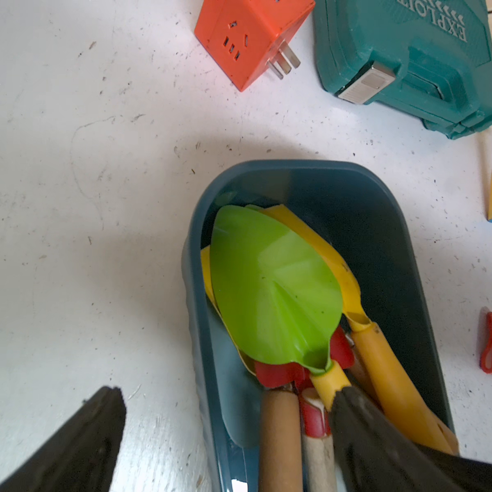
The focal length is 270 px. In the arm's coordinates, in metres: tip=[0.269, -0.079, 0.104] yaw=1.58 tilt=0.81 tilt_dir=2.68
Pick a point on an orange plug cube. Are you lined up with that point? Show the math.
Orange plug cube: at (244, 31)
Going straight down, the gripper lands at: (166, 360)
Gap right in the image ≈ 0.034 m
Gap up in the image ≈ 0.214 m
Image right, in the arm's axes = (cos(yaw), sin(yaw)) = (cos(1.58), sin(1.58)) = (-0.009, 1.000)
Image up, in the arm's axes = (-sin(yaw), cos(yaw)) = (-1.000, -0.009)
Move = gap right × image right + gap up × image up = 0.034 × (-0.009, 1.000) + 0.214 × (-1.000, -0.009) = (-0.214, 0.032) m
New position = tip + move = (0.269, -0.079) + (-0.214, 0.032) = (0.055, -0.047) m
Distance to move = √((-0.214)² + 0.032²) = 0.216 m
Lined up (within 0.02 m)? 0.216 ≥ 0.02, so no
